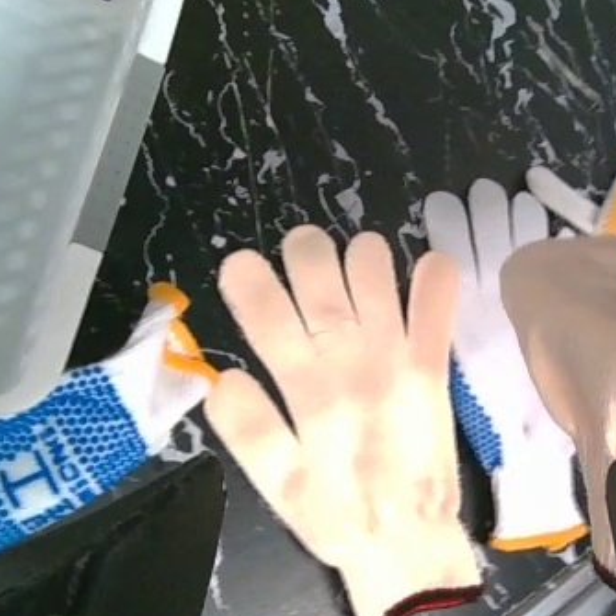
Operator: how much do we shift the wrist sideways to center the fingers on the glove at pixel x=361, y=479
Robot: left by 3.0 cm
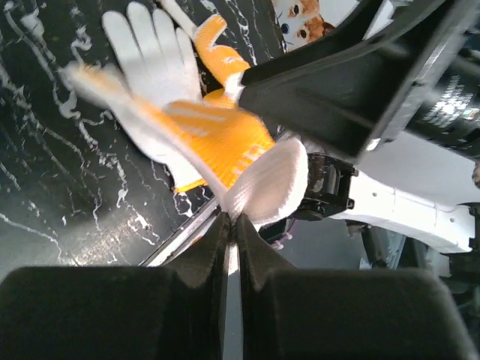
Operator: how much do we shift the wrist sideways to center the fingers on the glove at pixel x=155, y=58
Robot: left by 9.5 cm
